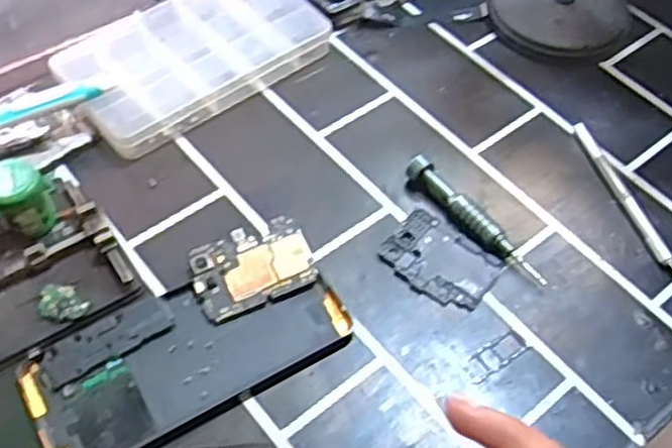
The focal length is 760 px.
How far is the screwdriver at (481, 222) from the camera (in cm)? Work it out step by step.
Opposite edges: (408, 163), (545, 284)
Actual size across the view ~ 11.1 cm
Size in pixels = sqrt((545 - 408)**2 + (284 - 163)**2) = 183 px
Distance from the camera = focal length * actual size / size in pixels = 760 * 11.1 / 183 = 46.1 cm
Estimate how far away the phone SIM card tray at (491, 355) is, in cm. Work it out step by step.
Opposite edges: (467, 374), (520, 338)
Actual size across the view ~ 3.5 cm
Size in pixels = sqrt((520 - 467)**2 + (374 - 338)**2) = 64 px
Distance from the camera = focal length * actual size / size in pixels = 760 * 3.5 / 64 = 41.6 cm
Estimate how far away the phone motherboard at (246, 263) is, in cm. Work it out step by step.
Opposite edges: (193, 293), (308, 244)
Actual size across the view ~ 7.1 cm
Size in pixels = sqrt((308 - 193)**2 + (293 - 244)**2) = 125 px
Distance from the camera = focal length * actual size / size in pixels = 760 * 7.1 / 125 = 43.2 cm
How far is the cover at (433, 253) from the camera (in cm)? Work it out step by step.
Opposite edges: (392, 233), (483, 296)
Actual size across the view ~ 6.5 cm
Size in pixels = sqrt((483 - 392)**2 + (296 - 233)**2) = 111 px
Distance from the camera = focal length * actual size / size in pixels = 760 * 6.5 / 111 = 44.5 cm
